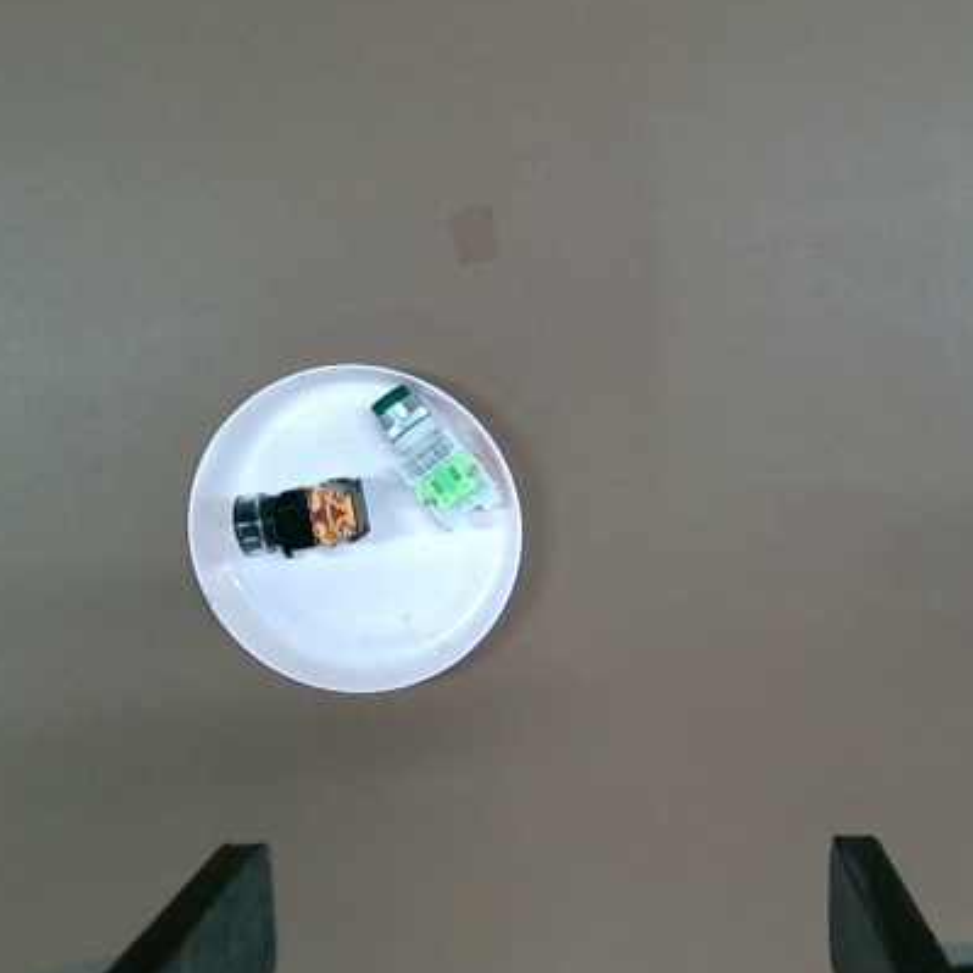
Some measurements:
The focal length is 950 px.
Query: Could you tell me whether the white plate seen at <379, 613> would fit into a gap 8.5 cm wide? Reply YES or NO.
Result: NO
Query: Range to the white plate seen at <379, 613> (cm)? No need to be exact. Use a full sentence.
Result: Seen from the camera, the white plate seen at <379, 613> lies at a depth of 55 cm.
